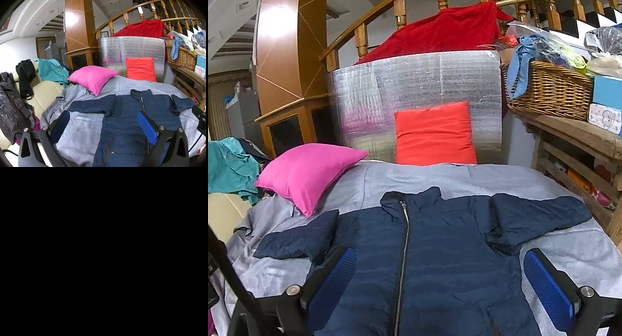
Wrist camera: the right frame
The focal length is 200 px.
- how far between the point at (x=403, y=153) and the wooden bench seen at (x=599, y=141)
a: 19.3 inches
b: 55.4 inches
c: 32.7 inches
- c
- Tell me how far into the scene the wooden bench seen at (x=599, y=141) sits, measured from the camera.
a: 13.4 inches
b: 8.3 inches
- a
- The point at (x=384, y=58) is how far from the jacket seen at (x=435, y=269)?
a: 15.0 inches
b: 68.8 inches
c: 24.9 inches
d: 41.4 inches
- d
- Tell me the distance from the viewpoint to the wicker basket seen at (x=547, y=92).
a: 11.7 inches
b: 23.4 inches
- b
- What is the distance between the camera and the grey blanket seen at (x=576, y=253)?
a: 8.2 inches
b: 19.2 inches
c: 12.5 inches
- c
- Along the viewing direction, how far away is the orange cushion seen at (x=435, y=135)?
a: 72.8 inches
b: 39.2 inches
c: 135.2 inches
- b
